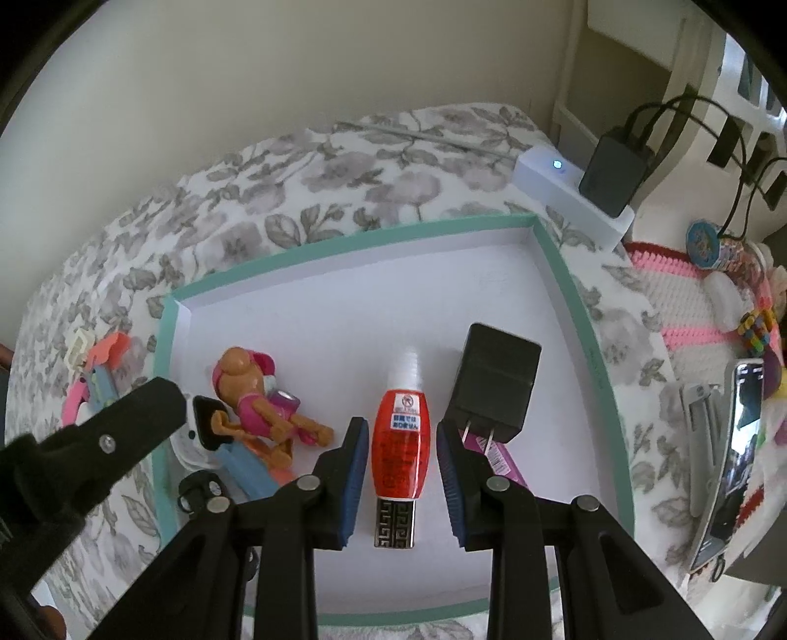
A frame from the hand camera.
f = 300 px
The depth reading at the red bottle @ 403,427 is 13.5 cm.
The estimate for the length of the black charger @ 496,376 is 5.5 cm.
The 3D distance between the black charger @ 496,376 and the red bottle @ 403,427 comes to 5.2 cm.
